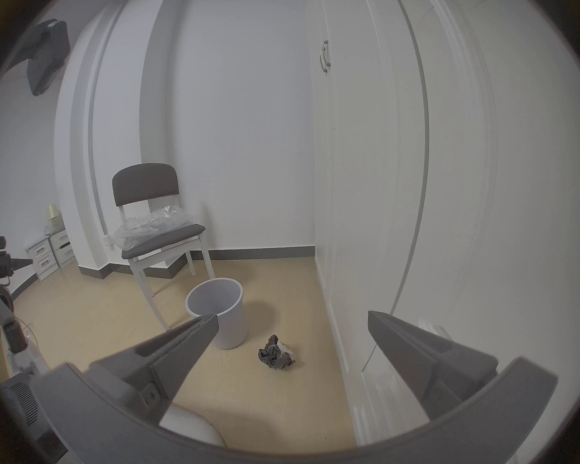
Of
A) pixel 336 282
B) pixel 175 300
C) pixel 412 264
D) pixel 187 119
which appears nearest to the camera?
pixel 412 264

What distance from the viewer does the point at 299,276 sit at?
3.501 ft

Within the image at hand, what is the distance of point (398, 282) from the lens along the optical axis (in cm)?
19.2

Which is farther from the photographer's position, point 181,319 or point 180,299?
point 180,299

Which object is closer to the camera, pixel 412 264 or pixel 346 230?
pixel 412 264

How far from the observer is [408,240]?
0.571 ft

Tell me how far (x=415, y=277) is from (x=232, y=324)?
23.23 inches

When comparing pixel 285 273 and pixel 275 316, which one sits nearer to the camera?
pixel 275 316

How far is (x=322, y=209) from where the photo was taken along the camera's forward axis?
73.8 centimetres

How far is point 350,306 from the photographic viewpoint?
1.281 feet

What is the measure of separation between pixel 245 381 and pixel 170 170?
3.717 ft

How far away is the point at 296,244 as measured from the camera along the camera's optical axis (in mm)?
1268

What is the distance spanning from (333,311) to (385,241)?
1.473 feet

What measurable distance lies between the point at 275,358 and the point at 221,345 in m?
0.252

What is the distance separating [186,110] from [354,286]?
4.723 feet

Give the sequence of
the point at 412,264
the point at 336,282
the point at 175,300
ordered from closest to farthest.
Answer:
the point at 412,264 < the point at 336,282 < the point at 175,300

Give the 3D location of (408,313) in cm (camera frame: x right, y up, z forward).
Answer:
(14.8, -10.2, 16.3)

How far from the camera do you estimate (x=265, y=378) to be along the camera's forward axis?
0.465 meters

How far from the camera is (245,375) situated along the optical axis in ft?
1.555

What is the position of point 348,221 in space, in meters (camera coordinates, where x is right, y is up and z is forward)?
(0.146, 0.026, 0.398)

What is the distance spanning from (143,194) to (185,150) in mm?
476

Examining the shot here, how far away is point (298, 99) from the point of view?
2.937ft

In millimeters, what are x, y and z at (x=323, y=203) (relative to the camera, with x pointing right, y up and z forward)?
(144, 122, 701)
